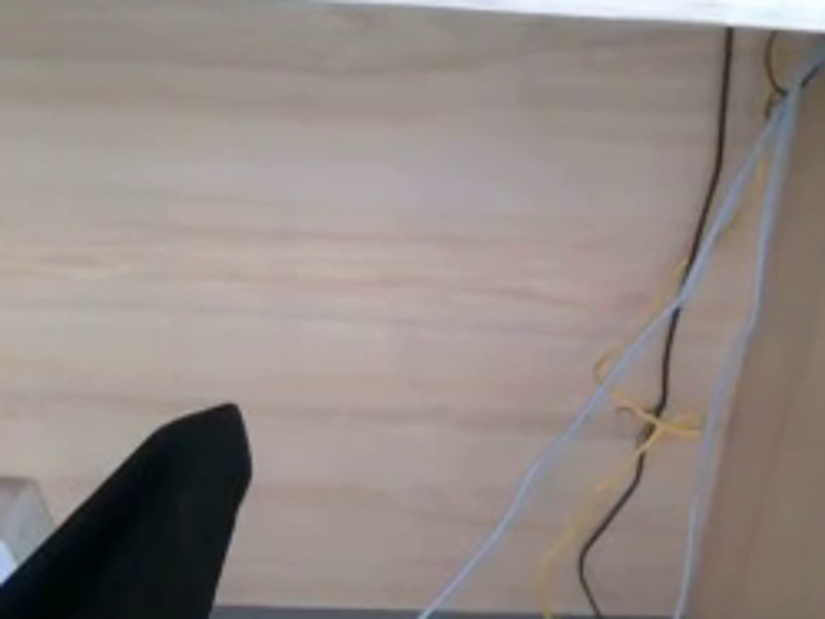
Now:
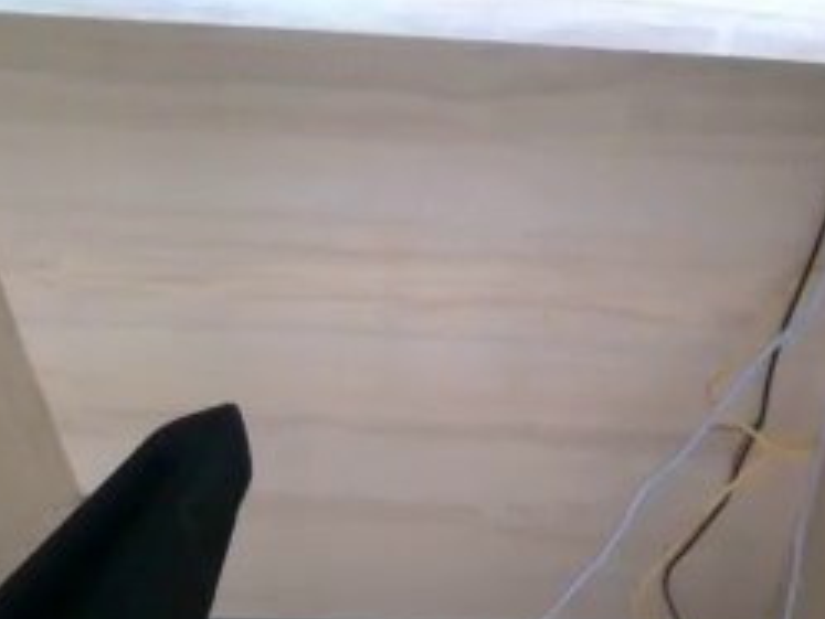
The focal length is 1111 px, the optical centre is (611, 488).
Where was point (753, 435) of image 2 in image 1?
[650, 417]
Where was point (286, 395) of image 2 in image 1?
[191, 377]
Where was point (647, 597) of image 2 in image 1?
[552, 580]
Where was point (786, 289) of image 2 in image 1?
[676, 269]
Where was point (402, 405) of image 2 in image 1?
[303, 386]
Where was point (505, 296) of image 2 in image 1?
[395, 276]
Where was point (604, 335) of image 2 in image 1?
[498, 316]
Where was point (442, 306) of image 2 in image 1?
[334, 286]
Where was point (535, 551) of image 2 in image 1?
[449, 534]
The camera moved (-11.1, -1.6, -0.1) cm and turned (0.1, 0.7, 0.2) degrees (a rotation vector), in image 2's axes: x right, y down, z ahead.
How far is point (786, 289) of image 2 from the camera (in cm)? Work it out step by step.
In image 1: (676, 269)
Lens distortion: small
With the camera's turn undone = (676, 269) rotated by (-0.1, -0.7, -0.2) degrees = (662, 271)
Shift in x = 662 − 786 = -124 px
Pixels from centre = 662 − 611 = 51 px
Depth = (focal length × move right − pixels from centre × move ahead) / shift = (1111 × (-11.1) − 51 × (-0.1)) / (-124) = (-12332.1 − (-5.1)) / (-124) = -12327 / (-124) = 99.4 cm
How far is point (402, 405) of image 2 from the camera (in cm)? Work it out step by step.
In image 1: (303, 386)
Lens distortion: small
With the camera's turn undone = (303, 386) rotated by (-0.1, -0.7, -0.2) degrees = (288, 389)
Shift in x = 288 − 402 = -114 px
Pixels from centre = 288 − 611 = -323 px
Depth = (focal length × move right − pixels from centre × move ahead) / shift = (1111 × (-11.1) − (-323) × (-0.1)) / (-114) = (-12332.1 − 32.3) / (-114) = -12364.4 / (-114) = 108.5 cm
